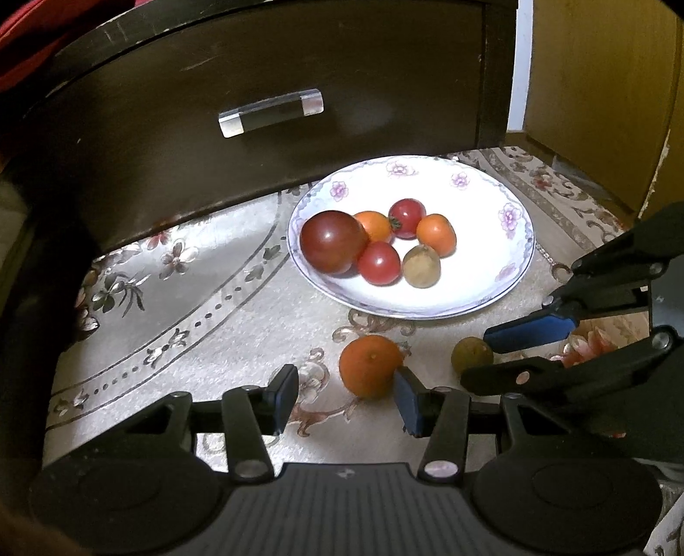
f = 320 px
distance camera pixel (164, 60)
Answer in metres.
0.189 m.

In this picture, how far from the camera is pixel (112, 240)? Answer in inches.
11.1 in.

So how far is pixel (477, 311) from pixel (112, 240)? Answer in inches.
13.9 in.

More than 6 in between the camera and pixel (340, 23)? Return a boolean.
True

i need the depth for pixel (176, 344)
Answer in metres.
0.210 m.

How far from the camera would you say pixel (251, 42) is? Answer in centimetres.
20.6 cm.

